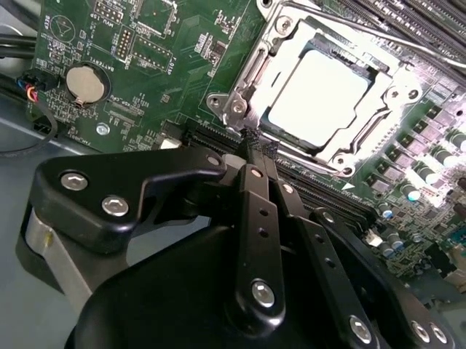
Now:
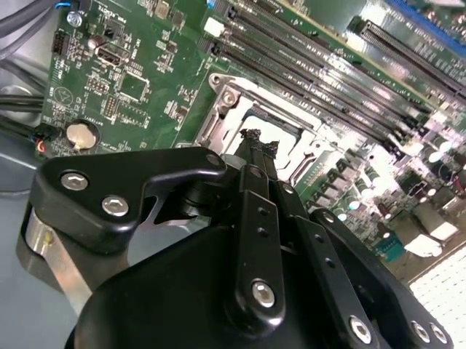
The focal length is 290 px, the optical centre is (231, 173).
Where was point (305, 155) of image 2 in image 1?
[376, 109]
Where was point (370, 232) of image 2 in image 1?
[443, 216]
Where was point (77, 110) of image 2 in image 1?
[81, 50]
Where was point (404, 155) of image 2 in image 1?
out of view
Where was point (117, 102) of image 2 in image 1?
[133, 36]
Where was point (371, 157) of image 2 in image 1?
[459, 113]
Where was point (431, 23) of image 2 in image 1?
out of view
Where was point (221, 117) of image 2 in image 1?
[271, 53]
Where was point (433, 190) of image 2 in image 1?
out of view
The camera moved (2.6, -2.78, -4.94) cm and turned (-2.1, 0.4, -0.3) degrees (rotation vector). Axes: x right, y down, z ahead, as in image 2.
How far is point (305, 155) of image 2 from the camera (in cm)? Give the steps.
In image 1: (376, 109)
Lens distortion: small
Corrected for the turn = (376, 109) rotated by (2.1, -0.4, 0.3) degrees = (375, 99)
Disparity in x = 375 - 305 = 70 px
Pixels from centre = 375 - 231 = 144 px
Depth = (focal length · move right - pixels from centre · move ahead) / disparity = (290 · 2.6 - 144 · (-4.94)) / 70 = (754 - (-711.36)) / 70 = 1465.36 / 70 = 20.9 cm
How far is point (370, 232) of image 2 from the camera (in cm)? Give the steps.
In image 1: (443, 216)
Lens distortion: small
Corrected for the turn = (443, 216) rotated by (2.1, -0.4, 0.3) degrees = (439, 206)
Disparity in x = 439 - 370 = 69 px
Pixels from centre = 439 - 231 = 208 px
Depth = (focal length · move right - pixels from centre · move ahead) / disparity = (290 · 2.6 - 208 · (-4.94)) / 69 = (754 - (-1027.52)) / 69 = 1781.52 / 69 = 25.8 cm
